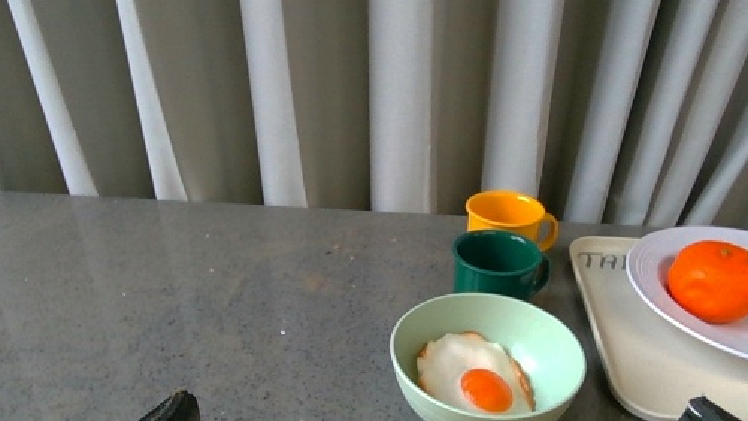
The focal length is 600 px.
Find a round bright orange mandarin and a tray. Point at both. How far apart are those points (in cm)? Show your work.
Round bright orange mandarin: at (717, 278), depth ≈ 48.4 cm
Tray: at (657, 368), depth ≈ 47.2 cm
Difference across the image ≈ 9.0 cm
Depth difference = 48.4 - 47.2 = 1.2 cm
Distance = √(difference across the image² + depth difference²) = √(9.0² + 1.2²) = 9.1 cm
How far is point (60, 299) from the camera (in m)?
0.548
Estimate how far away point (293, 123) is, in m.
0.636
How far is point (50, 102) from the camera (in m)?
0.651
